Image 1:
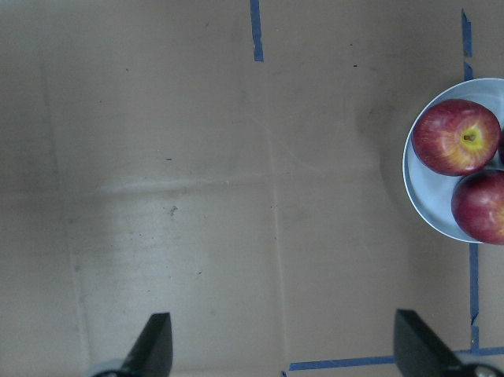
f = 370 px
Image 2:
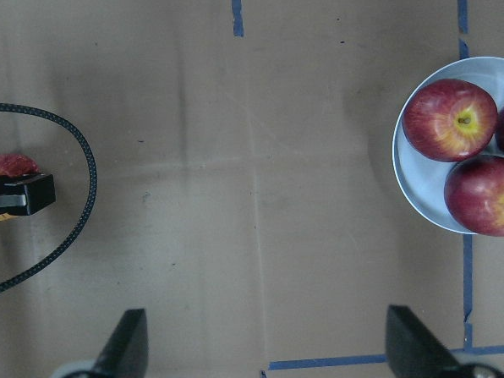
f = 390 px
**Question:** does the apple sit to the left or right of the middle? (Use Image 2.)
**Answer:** right

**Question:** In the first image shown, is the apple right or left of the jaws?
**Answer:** right

